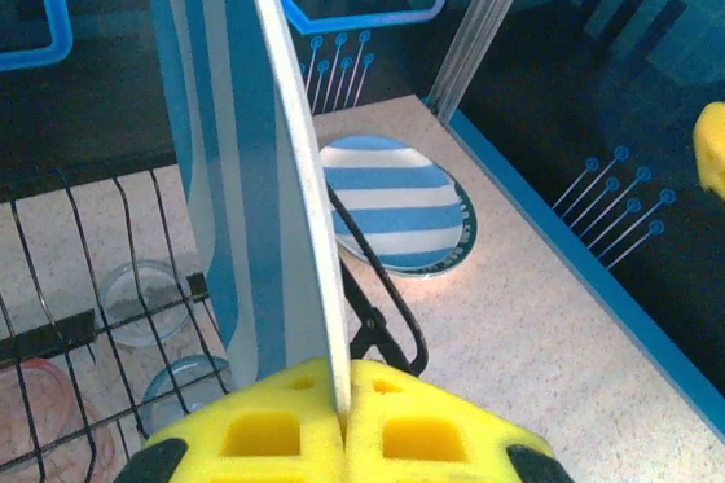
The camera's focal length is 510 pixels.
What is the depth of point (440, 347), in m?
0.54
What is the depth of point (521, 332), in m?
0.58
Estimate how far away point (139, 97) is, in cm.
55.7
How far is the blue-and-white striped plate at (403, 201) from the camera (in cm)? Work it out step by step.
True span ≈ 19.9 cm
Edge pixels: (359, 134), (443, 261)
Span in pixels = √((443 − 359)² + (261 − 134)²) = 152 px
Depth = focal length × true span / span in pixels = 510 × 19.9 / 152 = 66.8 cm
